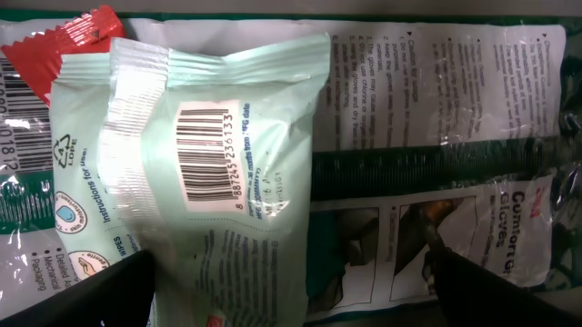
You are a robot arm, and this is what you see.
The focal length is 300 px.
### How distant is the red packet at x=84, y=36 from the gripper fingertips in inches?
4.0 in

### Which direction, up or down in its own view, must the hand go to point right at the teal packet at x=205, y=148?
up

### Give me the side offset to the teal packet at x=205, y=148, measured from the fingertips. Give it in inches.
0.9 in to the left

### Estimate the camera's range to the teal packet at x=205, y=148. Give it in inches.
3.1 in

